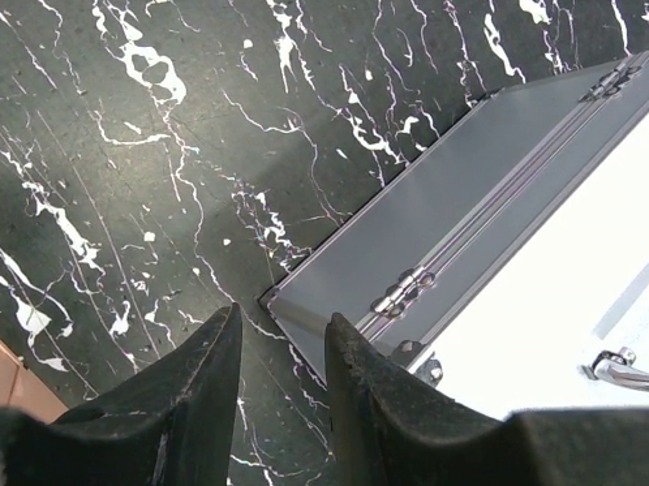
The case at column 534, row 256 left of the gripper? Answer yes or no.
no

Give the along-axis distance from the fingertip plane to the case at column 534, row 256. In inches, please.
2.4

